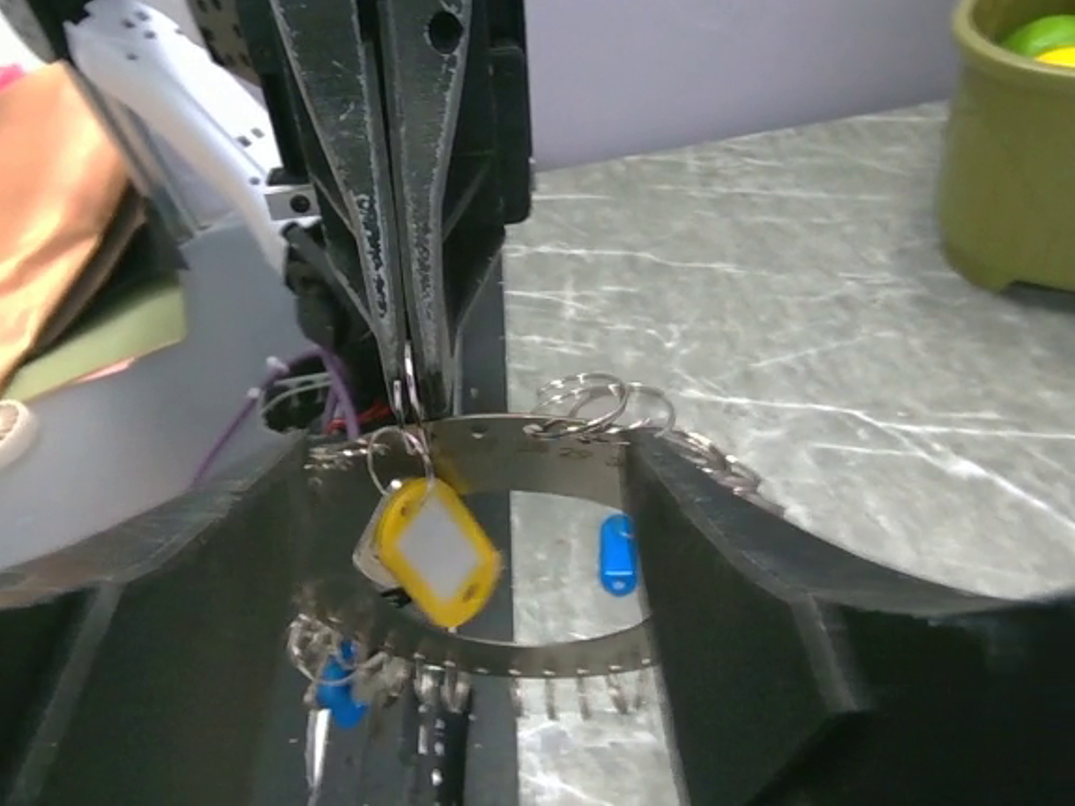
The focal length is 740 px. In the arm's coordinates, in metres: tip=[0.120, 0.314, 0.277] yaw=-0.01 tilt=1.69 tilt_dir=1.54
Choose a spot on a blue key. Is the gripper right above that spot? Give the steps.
Blue key: pixel (620, 583)
Spot straight below the gripper: (476, 476)
Error right in the picture ≈ 0.023 m
Error up in the picture ≈ 0.114 m, after correcting for the viewing angle (in raw pixels, the point is below the landing spot)
Picture right, in the arm's axes = (cos(yaw), sin(yaw)) = (cos(-0.01), sin(-0.01)) = (1.000, -0.010)
Picture up, in the arm's axes = (-sin(yaw), cos(yaw)) = (0.010, 1.000)
Move = error right × picture right + error up × picture up = 0.023 × (1.000, -0.010) + 0.114 × (0.010, 1.000) = (0.024, 0.114) m
Target = tip + move = (0.120, 0.314) + (0.024, 0.114) = (0.144, 0.428) m
Length of the move = √(0.024² + 0.114²) = 0.116 m
Lined up (within 0.02 m)? 0.116 ≥ 0.02, so no
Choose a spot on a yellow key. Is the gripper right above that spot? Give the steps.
Yellow key: pixel (430, 540)
Spot straight below the gripper: (476, 476)
Error right in the picture ≈ -0.011 m
Error up in the picture ≈ -0.009 m
Picture right, in the arm's axes = (cos(yaw), sin(yaw)) = (cos(-0.01), sin(-0.01)) = (1.000, -0.010)
Picture up, in the arm's axes = (-sin(yaw), cos(yaw)) = (0.010, 1.000)
Move = error right × picture right + error up × picture up = -0.011 × (1.000, -0.010) + (-0.009) × (0.010, 1.000) = (-0.011, -0.009) m
Target = tip + move = (0.120, 0.314) + (-0.011, -0.009) = (0.109, 0.305) m
Length of the move = √((-0.011)² + (-0.009)²) = 0.014 m
Lined up (within 0.02 m)? 0.014 < 0.02, so yes
